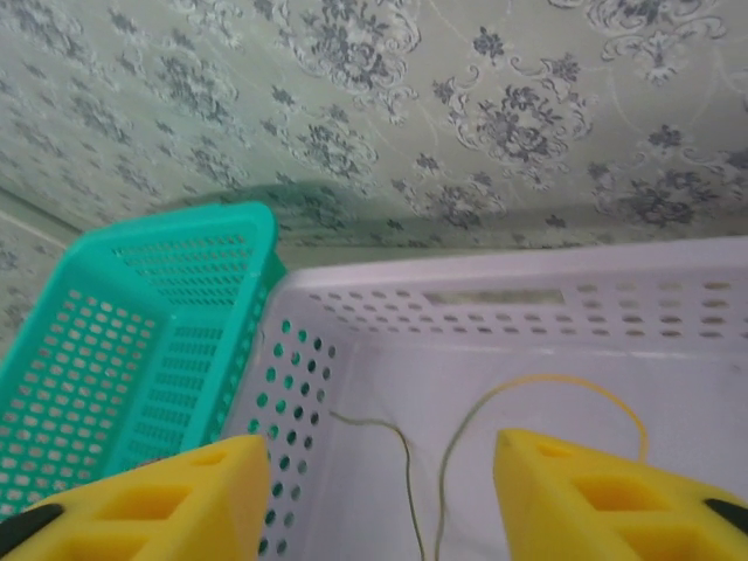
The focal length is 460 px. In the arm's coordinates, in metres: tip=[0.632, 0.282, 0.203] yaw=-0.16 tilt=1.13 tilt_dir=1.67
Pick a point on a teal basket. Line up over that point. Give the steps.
Teal basket: pixel (123, 368)
Where the gripper would land: (553, 533)
Offset right in the image ≈ -0.343 m
Offset up in the image ≈ 0.154 m
Image right, in the arm's axes = (cos(yaw), sin(yaw)) = (cos(-0.16), sin(-0.16)) = (0.987, -0.159)
Image up, in the arm's axes = (-sin(yaw), cos(yaw)) = (0.159, 0.987)
Move = offset right × image right + offset up × image up = -0.343 × (0.987, -0.159) + 0.154 × (0.159, 0.987) = (-0.314, 0.207) m
Target = tip + move = (0.632, 0.282) + (-0.314, 0.207) = (0.318, 0.489) m
Length of the move = √((-0.314)² + 0.207²) = 0.376 m
Lined up before the move (within 0.02 m)? 0.376 ≥ 0.02, so no
